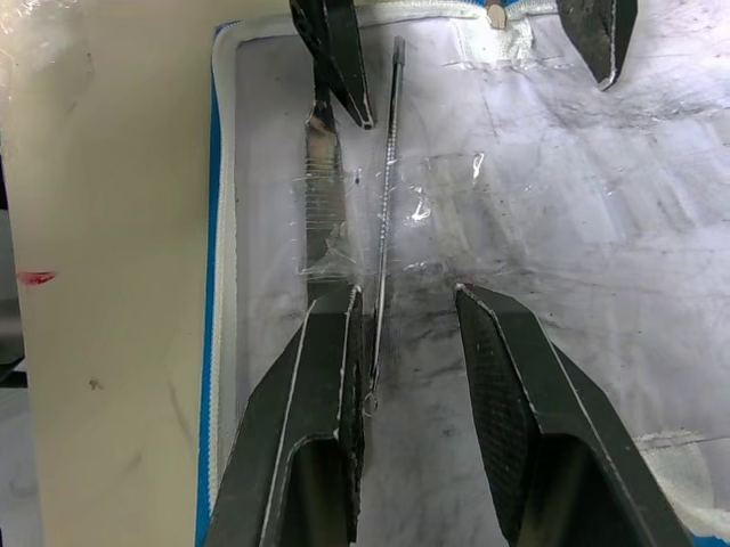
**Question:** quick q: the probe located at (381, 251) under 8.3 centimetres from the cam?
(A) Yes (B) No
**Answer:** (B) No

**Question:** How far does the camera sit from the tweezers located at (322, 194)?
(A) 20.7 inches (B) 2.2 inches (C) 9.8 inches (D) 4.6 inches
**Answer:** (D) 4.6 inches

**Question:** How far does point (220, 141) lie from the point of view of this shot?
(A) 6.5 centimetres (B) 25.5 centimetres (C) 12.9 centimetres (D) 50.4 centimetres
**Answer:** (C) 12.9 centimetres

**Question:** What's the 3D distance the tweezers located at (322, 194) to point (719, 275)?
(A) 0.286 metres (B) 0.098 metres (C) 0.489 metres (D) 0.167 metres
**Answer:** (B) 0.098 metres

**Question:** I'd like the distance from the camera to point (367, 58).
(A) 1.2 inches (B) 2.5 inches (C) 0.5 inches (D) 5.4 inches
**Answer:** (D) 5.4 inches

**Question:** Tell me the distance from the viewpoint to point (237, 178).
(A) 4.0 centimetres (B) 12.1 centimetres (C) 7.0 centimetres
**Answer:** (B) 12.1 centimetres

